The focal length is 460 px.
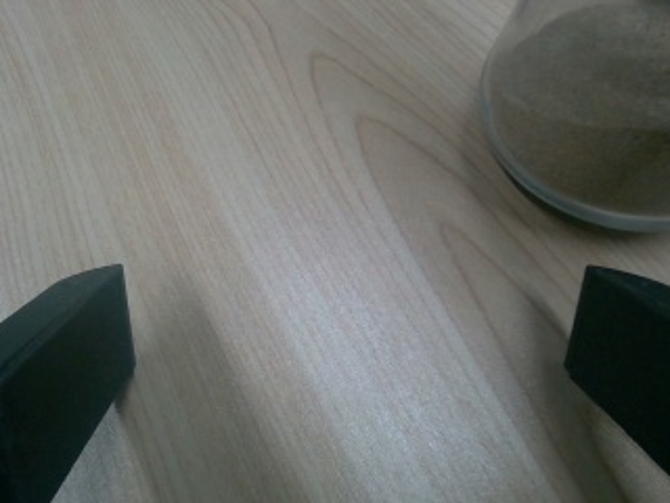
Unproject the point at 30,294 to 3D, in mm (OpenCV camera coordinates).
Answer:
(-71, 10, 102)

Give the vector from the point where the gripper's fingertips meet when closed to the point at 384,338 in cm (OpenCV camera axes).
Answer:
(0.9, 1.3, -0.9)

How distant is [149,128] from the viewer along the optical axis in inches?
4.98

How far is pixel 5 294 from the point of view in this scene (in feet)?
0.335

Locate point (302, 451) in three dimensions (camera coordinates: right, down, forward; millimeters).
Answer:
(-7, 40, 92)

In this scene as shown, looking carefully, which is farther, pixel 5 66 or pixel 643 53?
pixel 5 66

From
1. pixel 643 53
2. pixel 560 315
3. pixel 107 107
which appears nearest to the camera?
pixel 643 53

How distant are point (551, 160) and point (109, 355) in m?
0.104

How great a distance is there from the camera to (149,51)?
0.461 ft

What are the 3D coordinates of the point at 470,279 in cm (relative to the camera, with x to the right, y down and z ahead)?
(3.2, 0.7, 11.1)

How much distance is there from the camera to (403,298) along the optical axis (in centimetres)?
10.8

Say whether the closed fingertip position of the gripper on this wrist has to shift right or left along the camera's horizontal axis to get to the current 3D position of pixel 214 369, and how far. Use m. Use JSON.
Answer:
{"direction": "left", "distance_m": 0.028}

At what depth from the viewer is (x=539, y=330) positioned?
0.107m

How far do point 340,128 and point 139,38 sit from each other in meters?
0.074

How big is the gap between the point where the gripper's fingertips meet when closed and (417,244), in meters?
0.020

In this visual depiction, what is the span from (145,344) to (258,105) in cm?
7.4

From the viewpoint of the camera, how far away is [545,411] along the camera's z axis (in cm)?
9.9

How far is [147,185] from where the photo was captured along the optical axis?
0.387 feet

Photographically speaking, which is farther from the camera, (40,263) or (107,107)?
(107,107)

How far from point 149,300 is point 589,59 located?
10.7 cm

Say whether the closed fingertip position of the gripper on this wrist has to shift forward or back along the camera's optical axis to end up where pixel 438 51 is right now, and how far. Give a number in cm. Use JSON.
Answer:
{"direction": "forward", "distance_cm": 3.3}

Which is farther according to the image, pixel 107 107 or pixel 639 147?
pixel 107 107

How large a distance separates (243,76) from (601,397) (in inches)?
4.78

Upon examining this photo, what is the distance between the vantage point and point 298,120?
130 millimetres

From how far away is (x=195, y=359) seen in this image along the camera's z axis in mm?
98

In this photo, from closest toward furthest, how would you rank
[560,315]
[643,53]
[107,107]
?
[643,53]
[560,315]
[107,107]

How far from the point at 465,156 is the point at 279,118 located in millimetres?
53
